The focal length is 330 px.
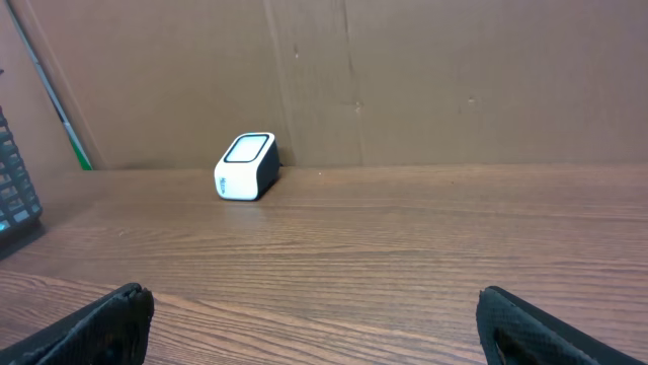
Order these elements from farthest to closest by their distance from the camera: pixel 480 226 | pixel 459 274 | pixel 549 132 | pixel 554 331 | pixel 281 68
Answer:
pixel 281 68
pixel 549 132
pixel 480 226
pixel 459 274
pixel 554 331

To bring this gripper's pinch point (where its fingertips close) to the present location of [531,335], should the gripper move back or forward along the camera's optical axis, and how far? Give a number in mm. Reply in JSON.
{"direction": "back", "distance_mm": 21}

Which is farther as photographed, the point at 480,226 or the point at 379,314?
the point at 480,226

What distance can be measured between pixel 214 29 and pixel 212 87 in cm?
11.5

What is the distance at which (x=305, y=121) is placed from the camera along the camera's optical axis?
0.655m

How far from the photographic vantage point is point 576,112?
19.51 inches

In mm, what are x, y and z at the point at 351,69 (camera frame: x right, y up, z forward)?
(54, 197, 580)

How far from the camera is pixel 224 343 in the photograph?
0.317m

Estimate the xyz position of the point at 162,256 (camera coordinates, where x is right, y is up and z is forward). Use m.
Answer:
(-0.228, -0.108, 0.470)

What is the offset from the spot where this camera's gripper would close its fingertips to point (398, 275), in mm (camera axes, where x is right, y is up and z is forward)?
(86, -69, 267)

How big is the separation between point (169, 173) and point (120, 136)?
195mm

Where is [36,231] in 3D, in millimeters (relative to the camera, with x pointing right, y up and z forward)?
(-527, -94, 603)

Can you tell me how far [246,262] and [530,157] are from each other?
0.484m

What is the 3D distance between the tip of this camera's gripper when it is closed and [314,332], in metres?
0.243

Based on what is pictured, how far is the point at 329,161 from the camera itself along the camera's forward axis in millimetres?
676

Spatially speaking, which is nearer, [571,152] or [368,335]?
[368,335]

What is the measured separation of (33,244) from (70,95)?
0.468 m

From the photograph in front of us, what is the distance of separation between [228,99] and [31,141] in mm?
614

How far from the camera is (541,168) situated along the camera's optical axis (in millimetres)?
527

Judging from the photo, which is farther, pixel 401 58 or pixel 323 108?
pixel 323 108

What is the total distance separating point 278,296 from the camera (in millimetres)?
362

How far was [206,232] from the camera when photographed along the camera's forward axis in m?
0.510

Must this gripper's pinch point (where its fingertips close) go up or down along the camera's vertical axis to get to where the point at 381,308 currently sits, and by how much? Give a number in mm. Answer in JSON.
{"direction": "down", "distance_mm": 92}

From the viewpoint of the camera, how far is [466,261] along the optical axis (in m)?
0.365

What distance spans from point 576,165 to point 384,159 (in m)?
0.309

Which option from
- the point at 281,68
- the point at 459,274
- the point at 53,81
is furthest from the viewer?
the point at 53,81

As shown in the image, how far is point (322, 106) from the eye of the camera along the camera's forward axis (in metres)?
0.629
